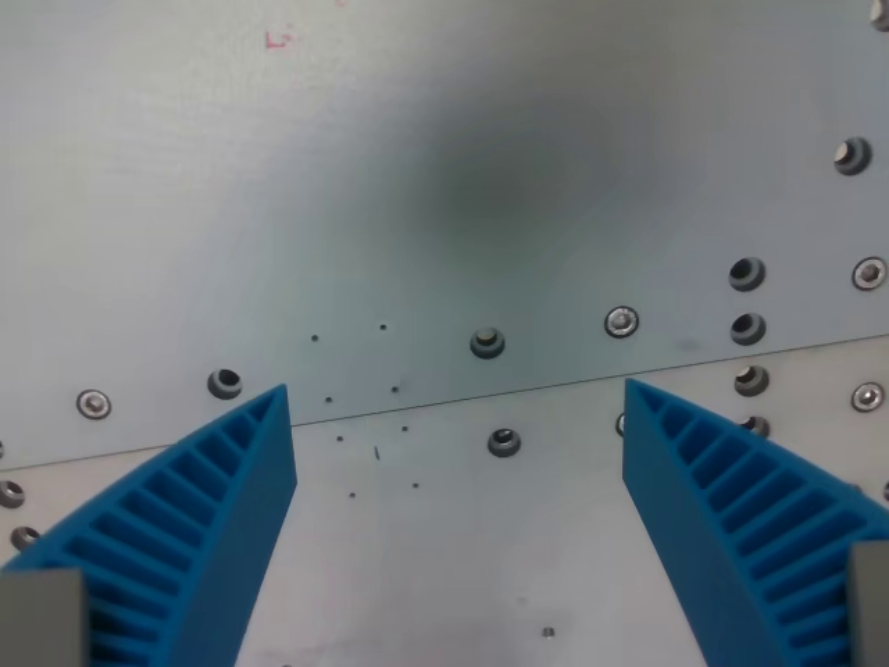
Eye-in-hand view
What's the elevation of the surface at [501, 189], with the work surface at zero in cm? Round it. 0 cm.
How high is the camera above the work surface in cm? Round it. 41 cm.
